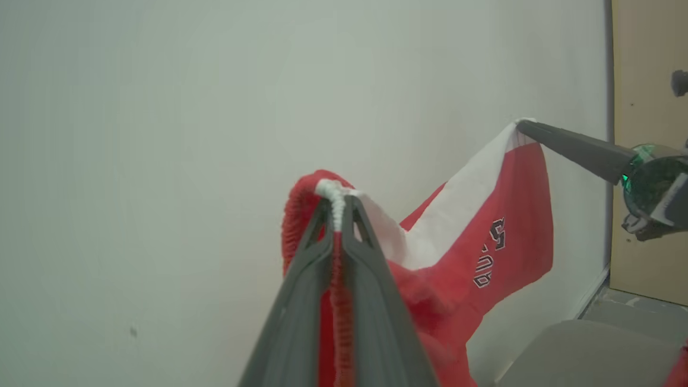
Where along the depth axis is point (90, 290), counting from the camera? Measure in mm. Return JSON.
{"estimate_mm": 218}
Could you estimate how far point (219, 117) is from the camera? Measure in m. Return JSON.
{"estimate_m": 0.278}
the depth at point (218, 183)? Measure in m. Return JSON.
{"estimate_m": 0.276}
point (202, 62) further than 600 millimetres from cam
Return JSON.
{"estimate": false}
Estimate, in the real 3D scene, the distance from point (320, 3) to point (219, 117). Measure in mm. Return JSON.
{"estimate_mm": 214}
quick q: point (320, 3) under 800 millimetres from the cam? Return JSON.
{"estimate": true}
